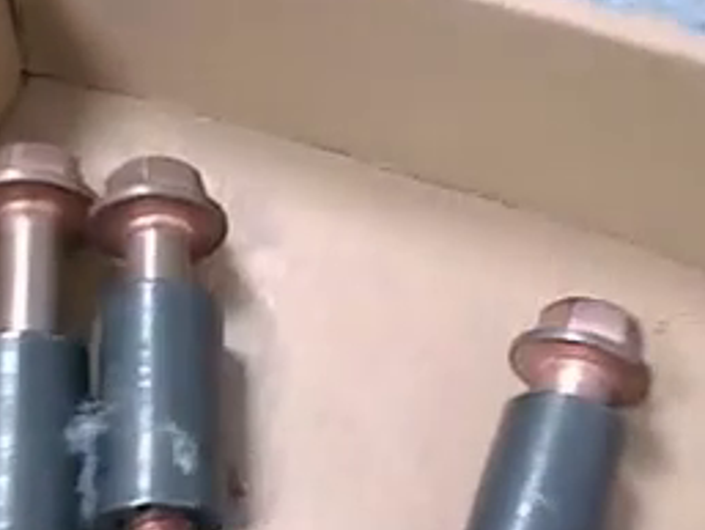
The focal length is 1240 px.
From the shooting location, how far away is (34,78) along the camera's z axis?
20.8 centimetres

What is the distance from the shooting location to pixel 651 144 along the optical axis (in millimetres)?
177

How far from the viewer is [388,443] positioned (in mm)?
177

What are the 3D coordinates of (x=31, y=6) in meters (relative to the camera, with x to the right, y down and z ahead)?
(-0.049, -0.039, 0.195)

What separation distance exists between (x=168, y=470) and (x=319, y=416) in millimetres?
28

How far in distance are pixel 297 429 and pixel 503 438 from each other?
0.100ft

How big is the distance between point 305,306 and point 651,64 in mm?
60

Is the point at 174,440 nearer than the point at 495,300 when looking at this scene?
Yes

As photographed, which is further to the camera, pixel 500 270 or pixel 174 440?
pixel 500 270

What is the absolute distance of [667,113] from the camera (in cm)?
17.2

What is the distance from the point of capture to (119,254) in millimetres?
184

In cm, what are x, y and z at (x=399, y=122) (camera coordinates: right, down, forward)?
(0.7, -2.1, 19.0)

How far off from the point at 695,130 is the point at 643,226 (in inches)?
0.85

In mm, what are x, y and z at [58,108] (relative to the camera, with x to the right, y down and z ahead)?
(-47, -25, 204)

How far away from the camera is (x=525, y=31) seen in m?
0.169

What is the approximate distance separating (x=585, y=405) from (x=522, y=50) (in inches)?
1.91

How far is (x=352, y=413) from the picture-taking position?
0.586ft

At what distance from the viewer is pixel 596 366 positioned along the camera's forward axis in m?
0.168

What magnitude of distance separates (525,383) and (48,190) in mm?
74

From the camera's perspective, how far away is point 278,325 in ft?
0.605
